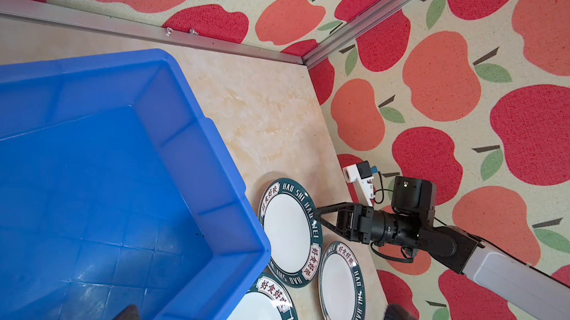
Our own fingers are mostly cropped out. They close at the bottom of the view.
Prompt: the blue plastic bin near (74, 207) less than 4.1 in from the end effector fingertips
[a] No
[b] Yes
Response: a

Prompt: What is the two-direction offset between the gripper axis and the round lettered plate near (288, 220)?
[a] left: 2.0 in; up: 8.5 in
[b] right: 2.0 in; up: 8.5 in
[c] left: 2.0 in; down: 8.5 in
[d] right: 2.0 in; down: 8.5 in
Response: d

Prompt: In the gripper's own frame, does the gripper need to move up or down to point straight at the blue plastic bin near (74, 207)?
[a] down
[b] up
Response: a

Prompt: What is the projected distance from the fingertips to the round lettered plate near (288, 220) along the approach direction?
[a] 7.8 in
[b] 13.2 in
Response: b

